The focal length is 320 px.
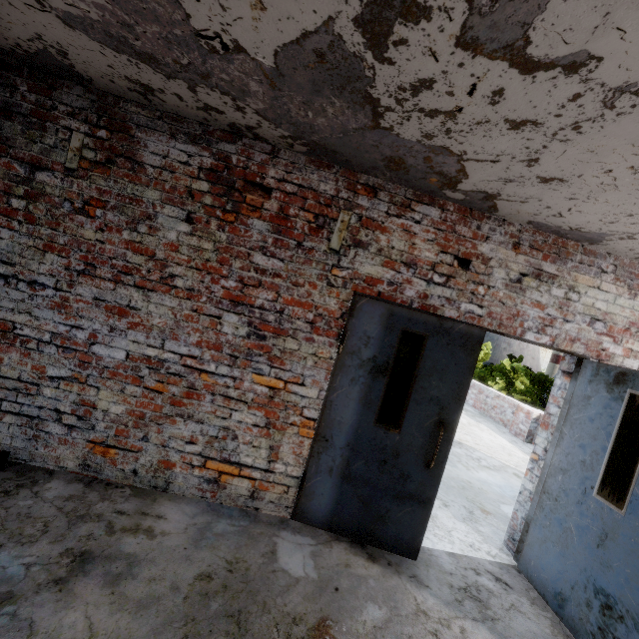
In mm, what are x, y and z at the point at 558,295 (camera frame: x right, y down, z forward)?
(2263, -231, 3023)

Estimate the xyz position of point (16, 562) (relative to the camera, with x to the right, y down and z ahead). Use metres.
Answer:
(-1.85, 1.48, 1.95)

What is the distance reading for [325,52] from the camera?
156cm

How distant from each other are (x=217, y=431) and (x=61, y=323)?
1601mm

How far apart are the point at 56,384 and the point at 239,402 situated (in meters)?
1.55

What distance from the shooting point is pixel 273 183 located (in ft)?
9.01

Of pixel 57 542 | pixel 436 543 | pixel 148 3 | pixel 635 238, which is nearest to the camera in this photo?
pixel 148 3

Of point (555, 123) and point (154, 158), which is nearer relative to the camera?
point (555, 123)

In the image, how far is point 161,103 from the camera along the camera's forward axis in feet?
8.32

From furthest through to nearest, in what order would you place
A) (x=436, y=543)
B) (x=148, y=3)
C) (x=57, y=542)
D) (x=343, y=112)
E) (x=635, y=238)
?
(x=436, y=543), (x=635, y=238), (x=57, y=542), (x=343, y=112), (x=148, y=3)

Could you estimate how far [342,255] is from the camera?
2840 millimetres

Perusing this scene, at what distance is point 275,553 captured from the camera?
8.34ft

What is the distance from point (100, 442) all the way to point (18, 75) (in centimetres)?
306

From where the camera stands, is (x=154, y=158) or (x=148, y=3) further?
(x=154, y=158)

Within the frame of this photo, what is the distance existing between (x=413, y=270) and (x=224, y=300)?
5.63 feet

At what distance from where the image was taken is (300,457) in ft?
9.67

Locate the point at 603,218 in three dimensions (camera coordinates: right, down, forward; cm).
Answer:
(215, -77, 242)

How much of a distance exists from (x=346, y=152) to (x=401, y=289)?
1229 mm

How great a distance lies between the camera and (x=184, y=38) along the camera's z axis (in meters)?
1.74

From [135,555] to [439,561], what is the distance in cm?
258

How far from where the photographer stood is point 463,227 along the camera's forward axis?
2904mm

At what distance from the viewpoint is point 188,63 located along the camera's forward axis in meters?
1.94

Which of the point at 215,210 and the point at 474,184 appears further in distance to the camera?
the point at 215,210
